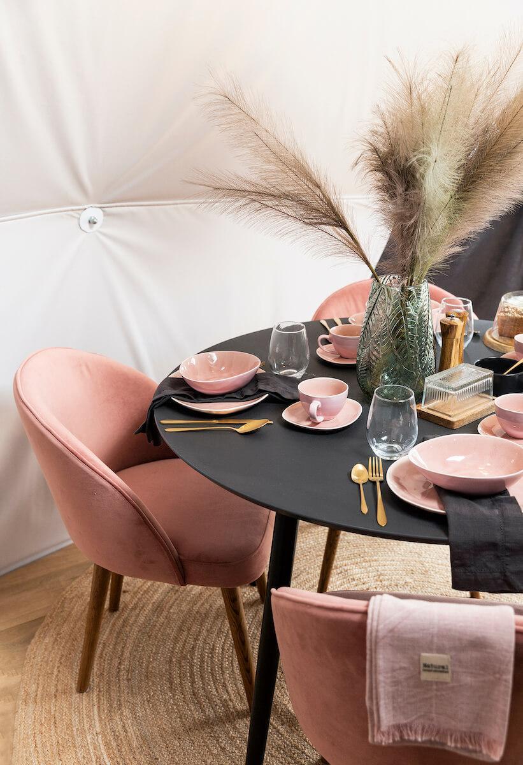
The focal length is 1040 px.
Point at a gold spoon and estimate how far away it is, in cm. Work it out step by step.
Location: (236, 429)
Edge pixels: (165, 431), (267, 424)
Span in the image = sqrt((267 - 165)^2 + (431 - 424)^2) = 102 px
True span: about 23.9 cm
Depth = focal length * true span / span in the image = 1040 * 23.9 / 102 = 243.7 cm
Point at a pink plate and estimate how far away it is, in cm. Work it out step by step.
Location: (218, 404)
Edge pixels: (174, 402), (264, 400)
Span in the image = sqrt((264 - 174)^2 + (402 - 400)^2) = 90 px
True span: about 21.6 cm
Depth = focal length * true span / span in the image = 1040 * 21.6 / 90 = 249.6 cm
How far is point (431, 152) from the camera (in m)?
2.257
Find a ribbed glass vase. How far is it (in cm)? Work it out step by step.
Location: (396, 337)
Edge pixels: (392, 383), (397, 278)
Span in the image = sqrt((397 - 392)^2 + (383 - 278)^2) = 105 px
True span: about 25.3 cm
Depth = focal length * true span / span in the image = 1040 * 25.3 / 105 = 250.6 cm
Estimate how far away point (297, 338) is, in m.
2.622
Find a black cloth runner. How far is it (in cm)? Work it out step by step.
Location: (194, 396)
Edge pixels: (148, 410), (304, 378)
Span in the image = sqrt((304 - 148)^2 + (410 - 378)^2) = 159 px
True span: about 39.4 cm
Depth = focal length * true span / span in the image = 1040 * 39.4 / 159 = 257.7 cm
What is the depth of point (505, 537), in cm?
199.1
